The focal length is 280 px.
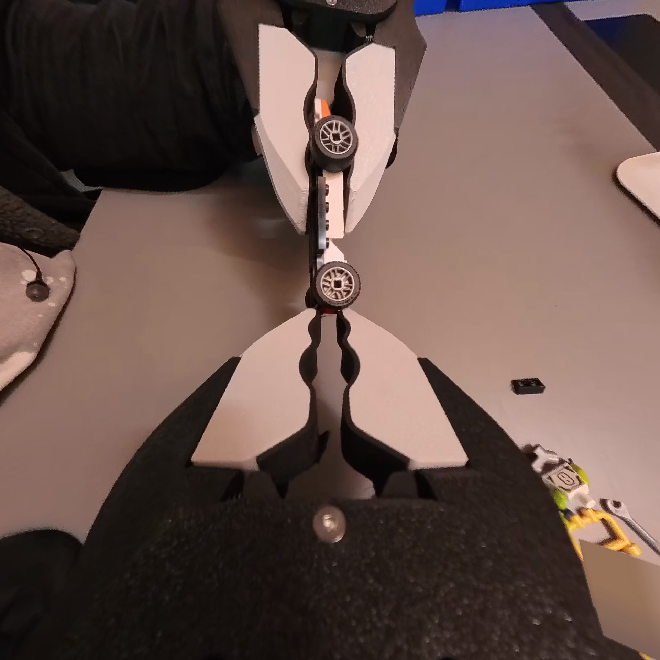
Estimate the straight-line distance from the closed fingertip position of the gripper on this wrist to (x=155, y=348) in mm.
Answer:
148

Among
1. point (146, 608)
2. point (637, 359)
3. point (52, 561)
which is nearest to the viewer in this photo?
point (146, 608)

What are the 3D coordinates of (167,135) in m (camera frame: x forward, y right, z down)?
(0.246, -0.144, -0.172)

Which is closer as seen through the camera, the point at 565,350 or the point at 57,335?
the point at 565,350

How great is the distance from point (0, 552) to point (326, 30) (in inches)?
12.57

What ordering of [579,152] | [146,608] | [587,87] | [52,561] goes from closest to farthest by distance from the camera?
[146,608], [52,561], [579,152], [587,87]

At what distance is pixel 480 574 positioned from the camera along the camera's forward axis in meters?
0.04

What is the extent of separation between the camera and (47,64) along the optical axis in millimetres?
223

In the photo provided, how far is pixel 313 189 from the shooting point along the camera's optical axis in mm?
132

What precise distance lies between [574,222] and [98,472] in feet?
1.30

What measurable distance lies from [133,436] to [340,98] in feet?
0.77

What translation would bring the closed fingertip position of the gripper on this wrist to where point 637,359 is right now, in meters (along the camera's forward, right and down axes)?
(0.035, 0.199, 0.027)

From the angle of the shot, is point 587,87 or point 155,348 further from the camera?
point 587,87

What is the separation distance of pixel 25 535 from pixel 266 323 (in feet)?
0.59

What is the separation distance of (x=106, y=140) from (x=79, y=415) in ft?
0.79

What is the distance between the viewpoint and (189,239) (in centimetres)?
25.5

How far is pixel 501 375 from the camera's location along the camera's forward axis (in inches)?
7.13

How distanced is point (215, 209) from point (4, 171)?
16.0 cm

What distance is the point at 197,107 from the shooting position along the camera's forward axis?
0.23 meters

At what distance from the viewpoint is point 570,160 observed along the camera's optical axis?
0.27m

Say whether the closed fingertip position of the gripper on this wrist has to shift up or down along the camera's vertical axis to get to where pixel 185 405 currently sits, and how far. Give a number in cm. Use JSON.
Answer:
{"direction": "down", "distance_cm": 3.0}

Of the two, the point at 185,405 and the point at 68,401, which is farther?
the point at 68,401

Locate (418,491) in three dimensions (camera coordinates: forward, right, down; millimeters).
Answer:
(60, 19, 35)

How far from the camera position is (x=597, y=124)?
28.6cm

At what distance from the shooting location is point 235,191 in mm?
281

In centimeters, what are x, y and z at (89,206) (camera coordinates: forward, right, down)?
(28.8, -25.0, -12.9)

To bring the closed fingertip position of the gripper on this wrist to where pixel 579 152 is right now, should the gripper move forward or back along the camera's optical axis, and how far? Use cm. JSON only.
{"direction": "forward", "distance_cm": 12.5}
